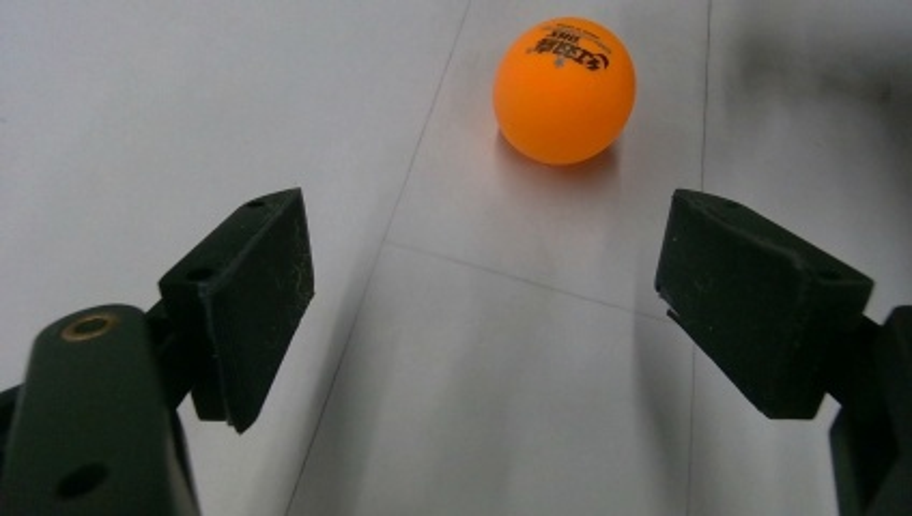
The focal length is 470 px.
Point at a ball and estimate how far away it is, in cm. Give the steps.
Location: (564, 89)
Edges: (493, 91), (635, 91)
Span in pixels = 635 - 493 = 142 px
True span ~ 3.8 cm
Distance from the camera = focal length * true span / span in pixels = 470 * 3.8 / 142 = 12.6 cm
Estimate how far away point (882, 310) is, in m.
0.139
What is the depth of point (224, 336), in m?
0.062
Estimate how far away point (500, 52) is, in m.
0.169
